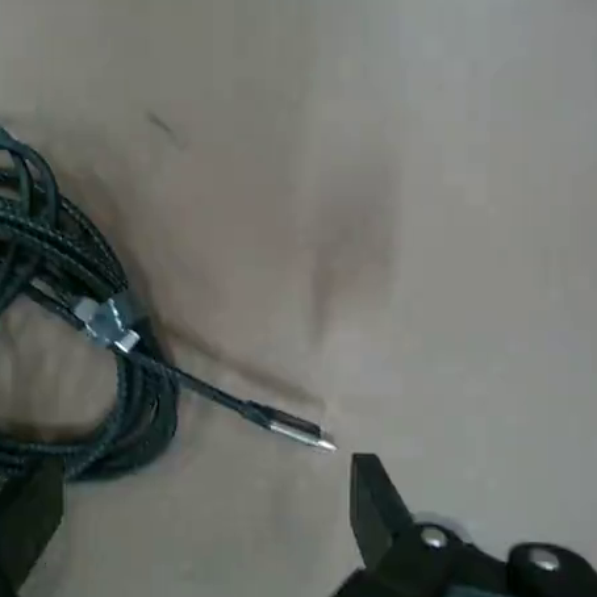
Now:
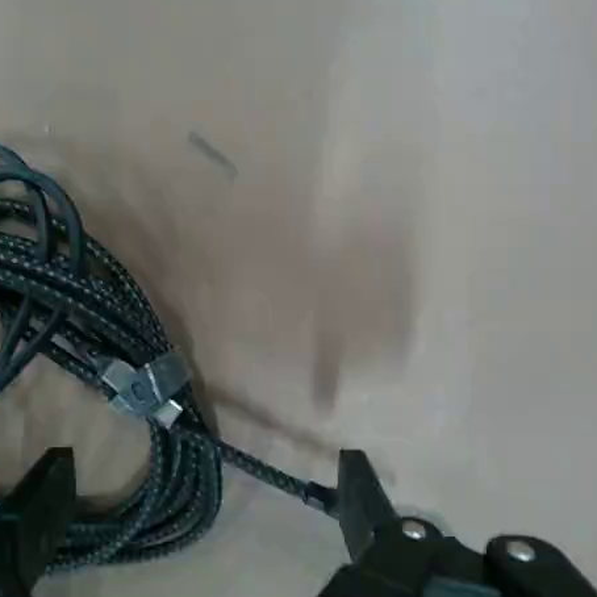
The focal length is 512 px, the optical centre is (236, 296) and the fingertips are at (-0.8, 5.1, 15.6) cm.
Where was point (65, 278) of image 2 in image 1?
[42, 228]
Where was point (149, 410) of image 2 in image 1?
[111, 338]
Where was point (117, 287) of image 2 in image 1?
[87, 239]
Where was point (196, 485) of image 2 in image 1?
[156, 408]
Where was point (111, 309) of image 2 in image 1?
[80, 254]
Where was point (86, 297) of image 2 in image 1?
[60, 244]
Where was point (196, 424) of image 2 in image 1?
[153, 352]
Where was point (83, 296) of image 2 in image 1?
[57, 243]
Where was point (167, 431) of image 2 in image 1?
[129, 360]
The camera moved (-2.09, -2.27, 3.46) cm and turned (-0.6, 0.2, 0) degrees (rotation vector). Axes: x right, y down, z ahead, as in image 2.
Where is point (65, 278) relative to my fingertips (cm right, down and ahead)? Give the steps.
Same point in image 1: (42, 228)
Lens distortion: small
Corrected for the turn = (42, 228) rotated by (0.6, -0.2, 0) degrees = (40, 222)
Disparity in y = 222 - 278 = -56 px
Pixels from centre = 222 - 296 = -74 px
Depth = (focal length * move down - pixels from centre * move ahead) / disparity = (512 * (-2.27) - (-74) * 3.46) / (-56) = (-1162.24 - (-256.04)) / (-56) = -906.2 / (-56) = 16.2 cm
Right of the camera = (x - centre x) * depth / focal length = (65 - 236) * 16.2 / 512 = -5.4 cm
Down from the camera = (y - centre y) * depth / focal length = (278 - 296) * 16.2 / 512 = -0.6 cm
Offset = (right, down, depth) - fingertips = (-5.4, -0.6, 16.2) - (-0.8, 5.1, 15.6) = (-4.6, -5.7, 0.6) cm
Between the fingers? no
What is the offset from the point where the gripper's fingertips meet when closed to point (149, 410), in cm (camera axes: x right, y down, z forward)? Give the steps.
Same point in image 1: (111, 338)
Lens distortion: small
Corrected for the turn = (111, 338) rotated by (0.6, -0.2, 0) degrees = (109, 333)
Disparity in y = 333 - 410 = -77 px
Pixels from centre = 333 - 296 = 37 px
Depth = (focal length * move down - pixels from centre * move ahead) / disparity = (512 * (-2.27) - 37 * 3.46) / (-77) = (-1162.24 - 128.02) / (-77) = -1290.26 / (-77) = 16.8 cm
Right of the camera = (x - centre x) * depth / focal length = (149 - 236) * 16.8 / 512 = -2.9 cm
Down from the camera = (y - centre y) * depth / focal length = (410 - 296) * 16.8 / 512 = 3.7 cm
Offset = (right, down, depth) - fingertips = (-2.9, 3.7, 16.8) - (-0.8, 5.1, 15.6) = (-2.1, -1.4, 1.2) cm
Between the fingers? maybe
